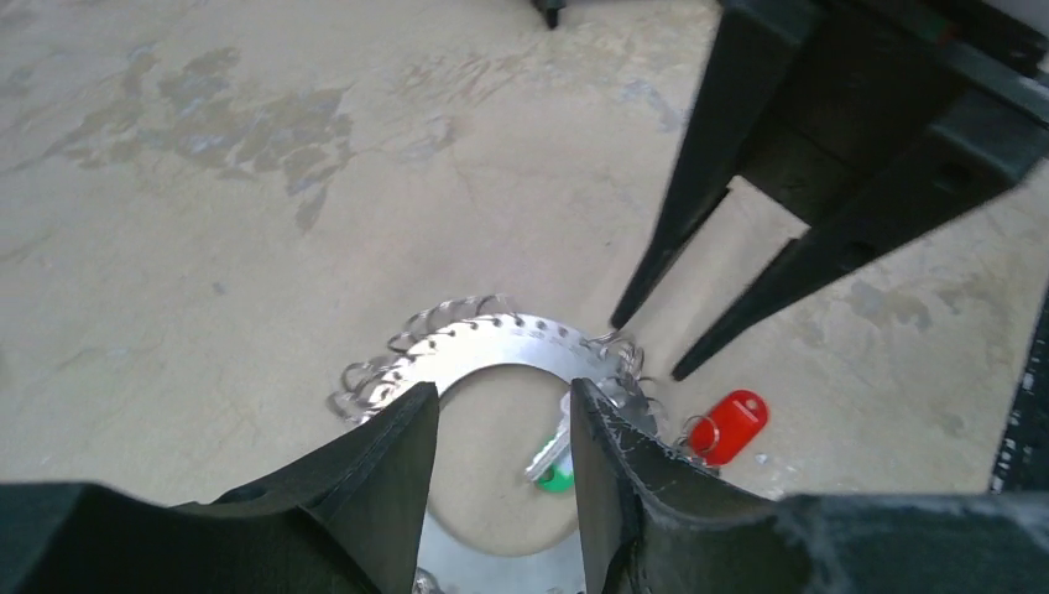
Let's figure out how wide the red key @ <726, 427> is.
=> 0.022m
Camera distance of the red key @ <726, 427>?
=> 0.259m
